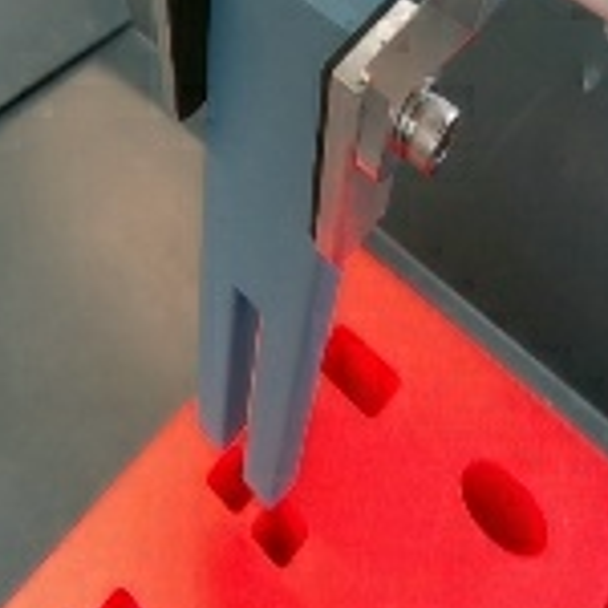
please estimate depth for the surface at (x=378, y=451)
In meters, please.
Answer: 0.280
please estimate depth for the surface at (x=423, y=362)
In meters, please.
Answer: 0.306
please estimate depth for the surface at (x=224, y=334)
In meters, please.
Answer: 0.191
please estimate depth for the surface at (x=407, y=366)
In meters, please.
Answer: 0.303
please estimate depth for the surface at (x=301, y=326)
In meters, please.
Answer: 0.163
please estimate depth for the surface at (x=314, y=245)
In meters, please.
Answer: 0.146
